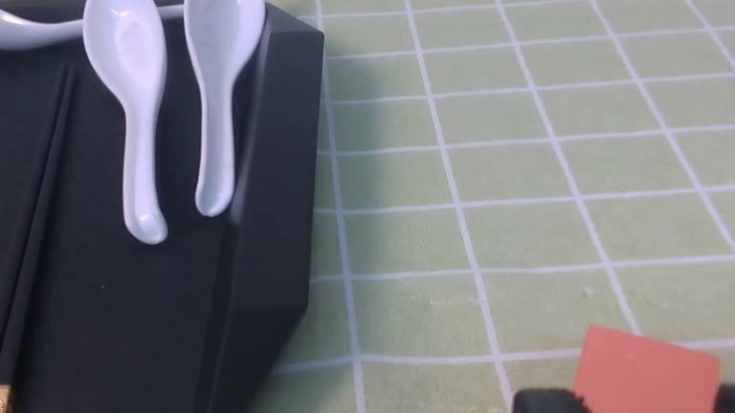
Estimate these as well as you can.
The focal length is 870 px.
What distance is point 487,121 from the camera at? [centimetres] 40.0 centimetres
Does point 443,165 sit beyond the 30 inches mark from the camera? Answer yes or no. no
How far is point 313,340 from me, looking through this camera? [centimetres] 30.6 centimetres
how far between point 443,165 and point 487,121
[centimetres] 3.8 centimetres
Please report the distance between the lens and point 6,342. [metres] 0.300 metres
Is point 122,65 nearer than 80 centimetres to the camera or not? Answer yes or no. yes
